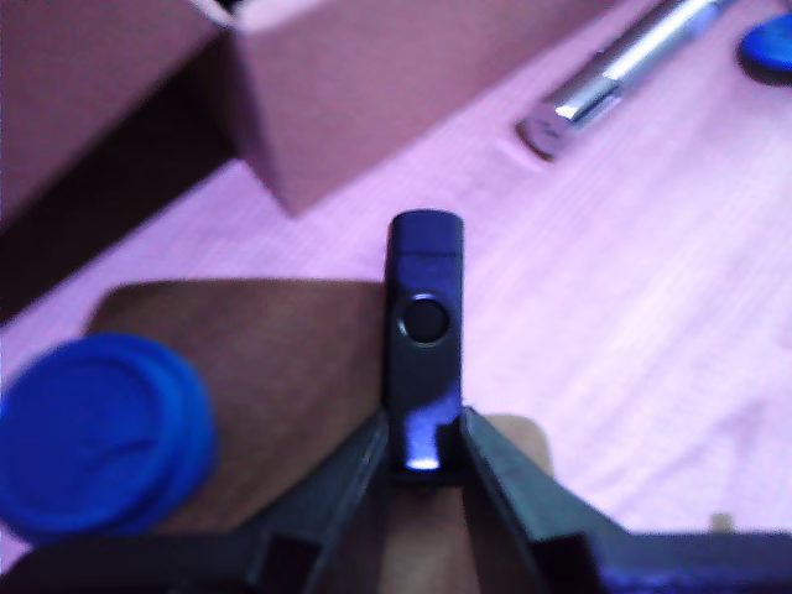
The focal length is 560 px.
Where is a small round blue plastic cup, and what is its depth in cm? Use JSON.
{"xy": [103, 433], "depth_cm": 9.4}
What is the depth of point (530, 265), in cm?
15.7
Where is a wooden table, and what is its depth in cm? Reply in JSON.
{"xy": [619, 309], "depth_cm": 15.5}
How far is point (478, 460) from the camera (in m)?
0.10
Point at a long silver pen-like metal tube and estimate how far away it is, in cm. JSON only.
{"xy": [624, 68], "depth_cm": 16.1}
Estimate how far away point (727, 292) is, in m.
0.16
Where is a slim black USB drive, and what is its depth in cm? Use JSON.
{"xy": [426, 342], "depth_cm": 13.5}
